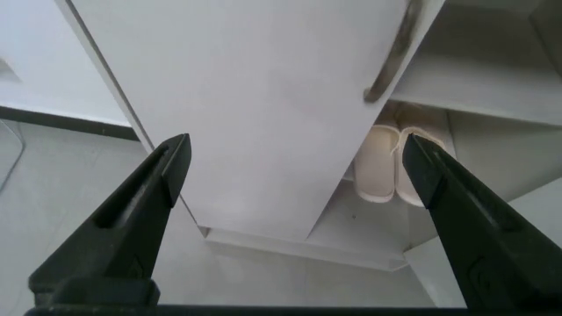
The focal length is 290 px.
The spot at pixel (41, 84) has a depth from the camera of 0.693 m.
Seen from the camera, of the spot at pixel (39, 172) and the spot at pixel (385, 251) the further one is the spot at pixel (39, 172).
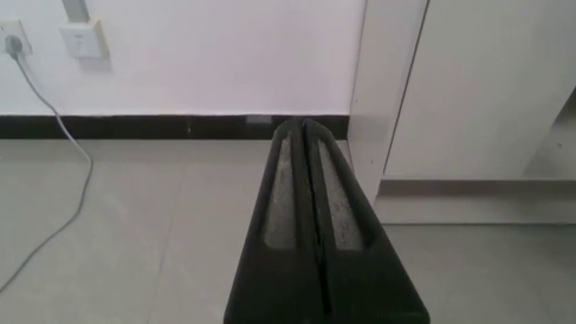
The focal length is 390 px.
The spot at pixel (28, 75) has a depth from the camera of 0.849 m.
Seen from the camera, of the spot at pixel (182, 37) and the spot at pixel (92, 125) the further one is the spot at pixel (92, 125).
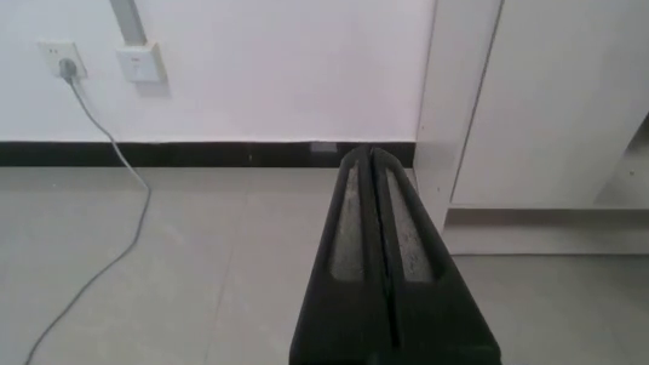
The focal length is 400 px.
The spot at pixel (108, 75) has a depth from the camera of 0.850 m.
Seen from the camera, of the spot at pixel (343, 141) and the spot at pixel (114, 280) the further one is the spot at pixel (343, 141).
